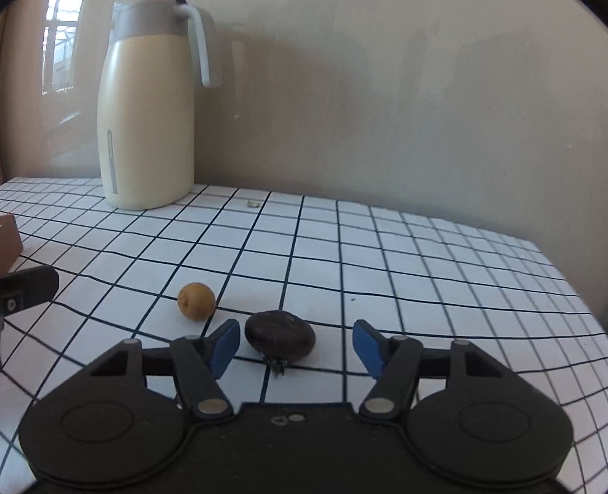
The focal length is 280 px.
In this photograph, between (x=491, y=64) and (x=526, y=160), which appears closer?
(x=491, y=64)

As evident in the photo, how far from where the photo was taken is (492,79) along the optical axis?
291 millimetres

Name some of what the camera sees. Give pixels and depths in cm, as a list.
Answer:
- dark brown fruit (280, 339): 15.8 cm
- small tan round fruit (196, 300): 17.7 cm

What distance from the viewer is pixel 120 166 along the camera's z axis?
275 millimetres

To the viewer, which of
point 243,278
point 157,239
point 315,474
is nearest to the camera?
point 315,474

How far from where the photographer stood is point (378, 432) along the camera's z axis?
0.05 metres

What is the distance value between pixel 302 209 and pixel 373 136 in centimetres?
15.1

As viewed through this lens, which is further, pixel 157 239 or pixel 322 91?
pixel 322 91

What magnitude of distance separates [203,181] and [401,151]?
30.9 cm

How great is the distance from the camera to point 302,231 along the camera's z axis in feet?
1.03

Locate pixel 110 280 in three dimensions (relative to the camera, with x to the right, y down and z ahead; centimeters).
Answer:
(-16.4, 1.9, 20.8)

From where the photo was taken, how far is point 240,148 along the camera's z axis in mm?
396

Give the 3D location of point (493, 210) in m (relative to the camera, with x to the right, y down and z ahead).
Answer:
(0.339, -0.083, 0.402)

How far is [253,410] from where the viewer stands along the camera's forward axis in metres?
0.06

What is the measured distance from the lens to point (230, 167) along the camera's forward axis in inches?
16.22

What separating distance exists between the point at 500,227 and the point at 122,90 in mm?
610

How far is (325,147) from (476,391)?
0.38 m

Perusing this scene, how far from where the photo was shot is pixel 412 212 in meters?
0.43
